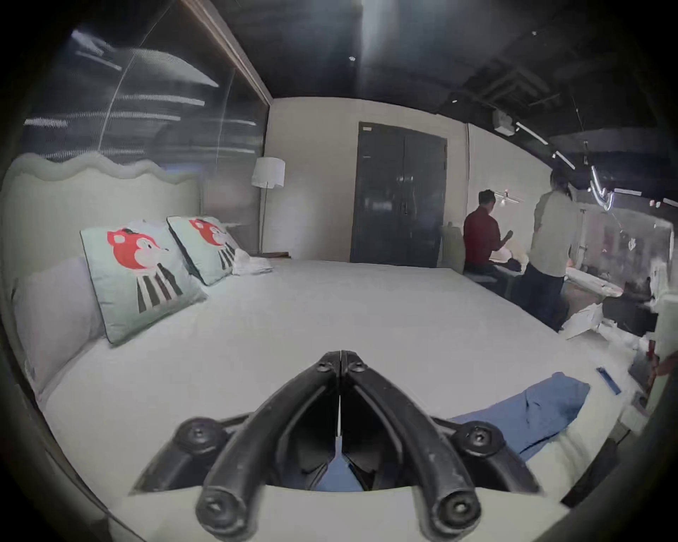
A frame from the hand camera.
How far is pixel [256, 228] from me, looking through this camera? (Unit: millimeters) Approximately 2573 millimeters.
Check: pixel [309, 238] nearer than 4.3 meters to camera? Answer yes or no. Yes.
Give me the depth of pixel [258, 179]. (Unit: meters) Approximately 1.892 meters.
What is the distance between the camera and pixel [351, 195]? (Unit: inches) Approximately 106.3 inches.
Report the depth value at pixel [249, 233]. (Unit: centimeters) Approximately 235.4 centimeters.
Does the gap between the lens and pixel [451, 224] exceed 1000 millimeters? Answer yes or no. Yes.
